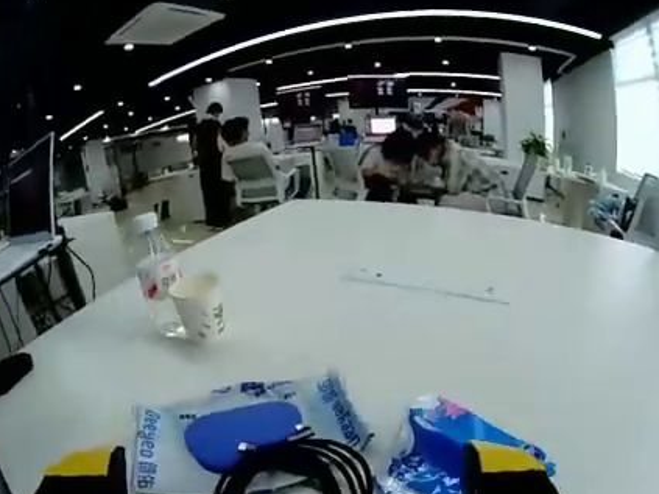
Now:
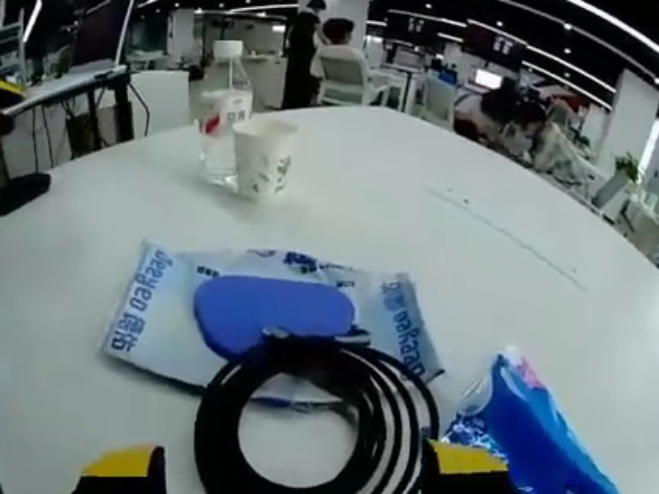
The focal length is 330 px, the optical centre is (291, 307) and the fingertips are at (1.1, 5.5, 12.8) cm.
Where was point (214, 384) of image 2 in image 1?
[216, 492]
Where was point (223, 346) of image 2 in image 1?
[215, 466]
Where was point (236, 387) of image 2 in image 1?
[232, 490]
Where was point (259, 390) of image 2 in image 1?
[248, 487]
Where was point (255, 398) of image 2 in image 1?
out of view
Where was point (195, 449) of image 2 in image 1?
out of view
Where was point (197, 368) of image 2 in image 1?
[202, 485]
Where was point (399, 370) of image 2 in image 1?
[338, 446]
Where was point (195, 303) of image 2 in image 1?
[186, 442]
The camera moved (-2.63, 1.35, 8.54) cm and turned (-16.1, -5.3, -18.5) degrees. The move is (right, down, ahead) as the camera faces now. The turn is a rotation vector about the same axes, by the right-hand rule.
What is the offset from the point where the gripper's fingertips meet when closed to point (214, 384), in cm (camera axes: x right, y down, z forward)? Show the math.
Match in image 1: (216, 492)
Lens distortion: too large to triangulate
Depth ≈ 17.0 cm
Right of the camera ≈ -4.1 cm
Down from the camera ≈ 4.1 cm
Offset = (right, down, depth) − fingertips = (-4.1, 4.1, 17.0) − (1.1, 5.5, 12.8) = (-5.2, -1.4, 4.2) cm
Between the fingers? no
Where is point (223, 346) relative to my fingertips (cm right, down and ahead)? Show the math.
Match in image 1: (215, 466)
Lens distortion: too large to triangulate
Depth ≈ 19.8 cm
Right of the camera = (x − centre x) × depth / focal length = (223 − 291) × 19.8 / 330 = -4.1 cm
Down from the camera = (y − centre y) × depth / focal length = (346 − 307) × 19.8 / 330 = 2.3 cm
Offset = (right, down, depth) − fingertips = (-4.1, 2.3, 19.8) − (1.1, 5.5, 12.8) = (-5.2, -3.2, 7.0) cm
Between the fingers? no
